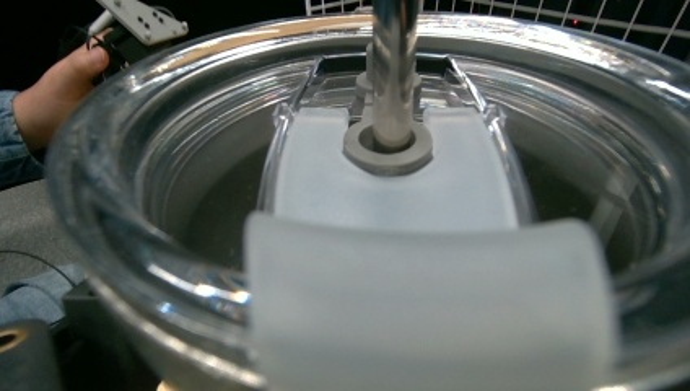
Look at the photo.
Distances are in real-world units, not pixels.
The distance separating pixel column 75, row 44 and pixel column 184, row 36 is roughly 105 mm.
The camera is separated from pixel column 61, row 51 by 358 mm.
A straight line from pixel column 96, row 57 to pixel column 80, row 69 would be 19 mm long.
